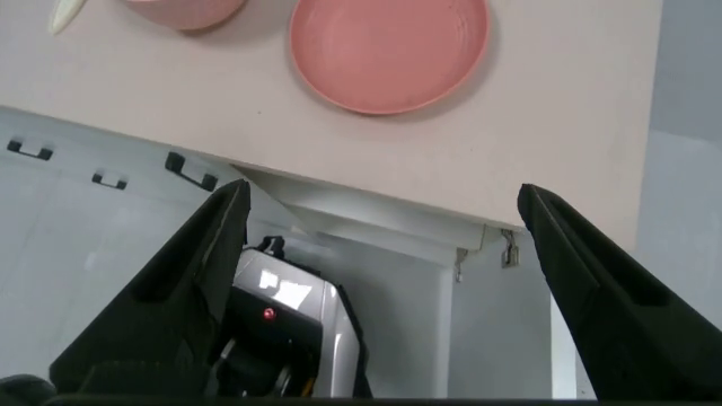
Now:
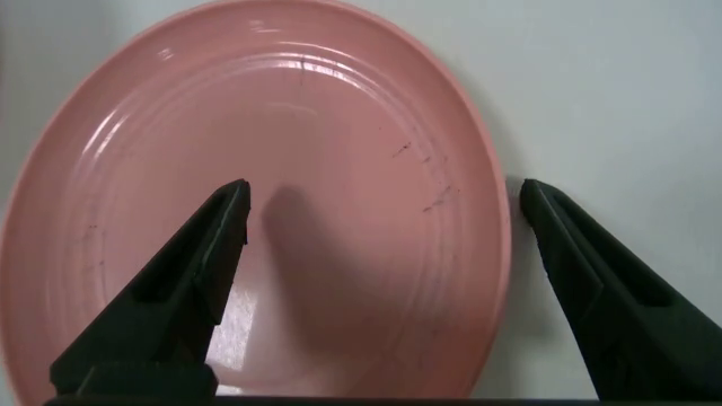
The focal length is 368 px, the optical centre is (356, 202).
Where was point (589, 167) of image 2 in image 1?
[522, 21]
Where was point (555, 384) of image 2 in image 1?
[504, 90]
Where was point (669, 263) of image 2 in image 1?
[549, 52]
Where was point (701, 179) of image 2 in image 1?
[564, 25]
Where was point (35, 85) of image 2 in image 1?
out of view
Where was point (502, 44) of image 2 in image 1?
out of view
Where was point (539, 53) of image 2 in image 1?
out of view
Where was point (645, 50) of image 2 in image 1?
out of view
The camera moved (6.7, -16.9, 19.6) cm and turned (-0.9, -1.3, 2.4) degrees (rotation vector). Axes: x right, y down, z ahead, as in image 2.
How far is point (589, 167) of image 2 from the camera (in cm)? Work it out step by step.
Match in image 1: (522, 21)
Lens distortion: small
With the camera's turn undone = (522, 21) rotated by (0.9, 1.3, -2.4) degrees = (526, 5)
Shift in y = 5 - 167 = -162 px
Pixels from centre = 5 - 202 = -197 px
Depth = (focal length * move down - pixels from centre * move ahead) / shift = (368 * (-16.9) - (-197) * 19.6) / (-162) = (-6219.2 - (-3861.2)) / (-162) = -2358 / (-162) = 14.6 cm
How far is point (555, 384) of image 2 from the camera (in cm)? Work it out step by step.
Match in image 1: (504, 90)
Lens distortion: small
With the camera's turn undone = (504, 90) rotated by (0.9, 1.3, -2.4) degrees = (510, 76)
Shift in y = 76 - 384 = -308 px
Pixels from centre = 76 - 202 = -126 px
Depth = (focal length * move down - pixels from centre * move ahead) / shift = (368 * (-16.9) - (-126) * 19.6) / (-308) = (-6219.2 - (-2469.6)) / (-308) = -3749.6 / (-308) = 12.2 cm
